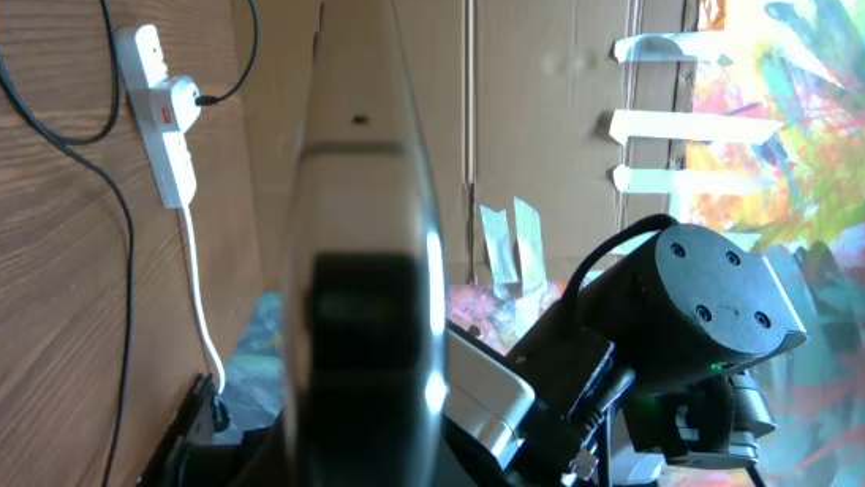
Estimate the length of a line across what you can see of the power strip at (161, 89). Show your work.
True size ≈ 19.8 cm
Edges: (142, 26), (194, 191)
Size in pixels = √((194 - 142)² + (191 - 26)²) = 173 px
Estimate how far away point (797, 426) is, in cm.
121.9
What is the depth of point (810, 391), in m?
1.193
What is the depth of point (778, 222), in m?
1.072
